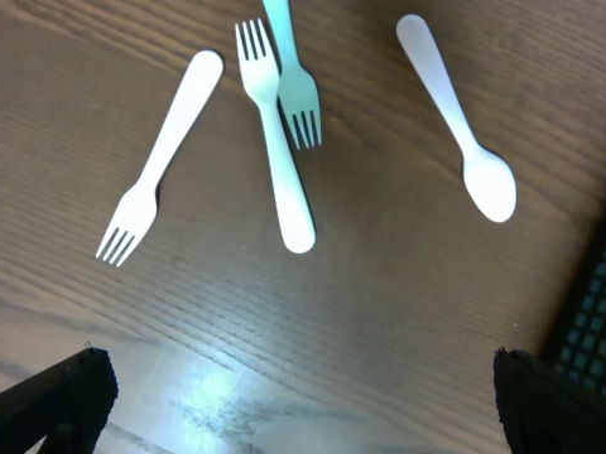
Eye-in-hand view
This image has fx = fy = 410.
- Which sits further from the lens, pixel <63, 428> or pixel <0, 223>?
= pixel <0, 223>
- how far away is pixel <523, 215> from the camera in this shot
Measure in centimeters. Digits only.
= 29.2
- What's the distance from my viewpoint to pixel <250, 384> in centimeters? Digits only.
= 28.6
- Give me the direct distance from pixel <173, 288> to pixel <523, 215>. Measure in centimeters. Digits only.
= 25.3
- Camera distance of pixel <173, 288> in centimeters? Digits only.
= 28.5
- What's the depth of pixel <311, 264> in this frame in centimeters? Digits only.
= 28.8
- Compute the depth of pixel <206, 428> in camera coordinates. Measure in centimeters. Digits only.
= 28.5
